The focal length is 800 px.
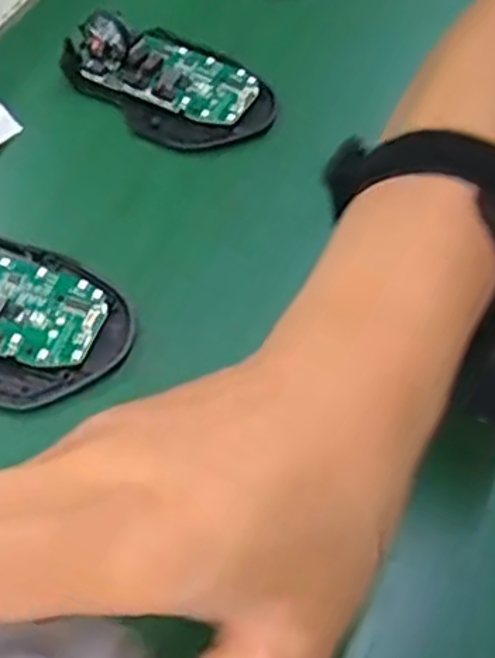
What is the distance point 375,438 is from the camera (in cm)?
19.5

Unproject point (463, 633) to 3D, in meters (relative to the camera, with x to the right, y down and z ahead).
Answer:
(0.083, 0.117, 0.313)

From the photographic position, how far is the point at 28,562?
144 millimetres

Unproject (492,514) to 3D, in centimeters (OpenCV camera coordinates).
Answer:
(9.9, 7.4, 32.3)

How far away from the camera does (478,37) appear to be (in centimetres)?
25.8

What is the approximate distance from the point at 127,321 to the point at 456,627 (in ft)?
0.587

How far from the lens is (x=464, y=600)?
31.7 cm

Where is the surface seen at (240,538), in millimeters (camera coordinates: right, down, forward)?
(-1, 42, 164)

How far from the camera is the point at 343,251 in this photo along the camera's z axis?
23.1 cm

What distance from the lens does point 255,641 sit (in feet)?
0.558

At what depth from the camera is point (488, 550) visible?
1.052 ft

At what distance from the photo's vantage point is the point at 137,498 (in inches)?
6.20

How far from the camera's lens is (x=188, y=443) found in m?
0.175
